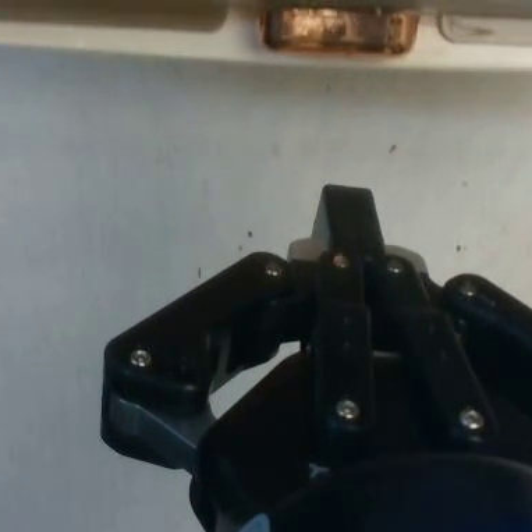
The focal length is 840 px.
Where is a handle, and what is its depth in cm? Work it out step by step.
Pixel: (340, 28)
Edge pixels: (263, 28), (415, 33)
Size in pixels = sqrt((415 - 263)**2 + (33 - 28)**2) = 152 px
True size ~ 4.3 cm
Distance from the camera = focal length * true size / size in pixels = 840 * 4.3 / 152 = 23.8 cm
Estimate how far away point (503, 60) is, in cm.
25.0
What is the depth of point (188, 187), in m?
0.407
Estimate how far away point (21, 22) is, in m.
0.239
